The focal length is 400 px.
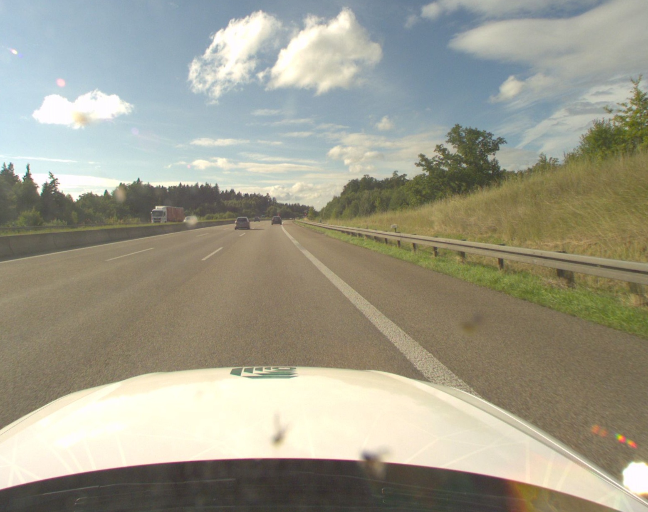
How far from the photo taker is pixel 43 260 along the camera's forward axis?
1302 cm

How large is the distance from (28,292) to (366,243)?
15101 millimetres

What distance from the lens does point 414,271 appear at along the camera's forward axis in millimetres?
11114

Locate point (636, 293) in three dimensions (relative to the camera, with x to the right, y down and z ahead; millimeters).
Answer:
(4735, 524, 7271)

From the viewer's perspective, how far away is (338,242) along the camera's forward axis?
22990 millimetres

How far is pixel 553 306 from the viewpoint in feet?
23.6

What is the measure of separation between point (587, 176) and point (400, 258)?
7.26 m

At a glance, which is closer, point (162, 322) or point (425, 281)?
point (162, 322)

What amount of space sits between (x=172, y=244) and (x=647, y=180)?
19395mm

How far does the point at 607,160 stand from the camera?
636 inches

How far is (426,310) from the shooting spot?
6.82 meters

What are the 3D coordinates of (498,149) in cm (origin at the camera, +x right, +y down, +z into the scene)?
(2476, -1548, 6258)

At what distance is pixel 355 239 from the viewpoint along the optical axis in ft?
75.3

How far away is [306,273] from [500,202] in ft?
38.7

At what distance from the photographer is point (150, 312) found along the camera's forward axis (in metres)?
6.18

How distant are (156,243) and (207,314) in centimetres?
1815

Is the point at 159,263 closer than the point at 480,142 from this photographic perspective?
Yes

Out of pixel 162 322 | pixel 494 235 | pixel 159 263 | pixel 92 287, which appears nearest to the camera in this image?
pixel 162 322

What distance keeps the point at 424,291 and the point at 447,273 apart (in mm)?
2629

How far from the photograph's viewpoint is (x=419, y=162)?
64504mm

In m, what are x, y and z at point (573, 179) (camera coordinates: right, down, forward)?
(8.93, -2.85, 16.34)

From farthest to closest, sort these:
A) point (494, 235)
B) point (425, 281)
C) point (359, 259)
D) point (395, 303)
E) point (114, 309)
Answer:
point (494, 235), point (359, 259), point (425, 281), point (395, 303), point (114, 309)

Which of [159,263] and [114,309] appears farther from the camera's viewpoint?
[159,263]
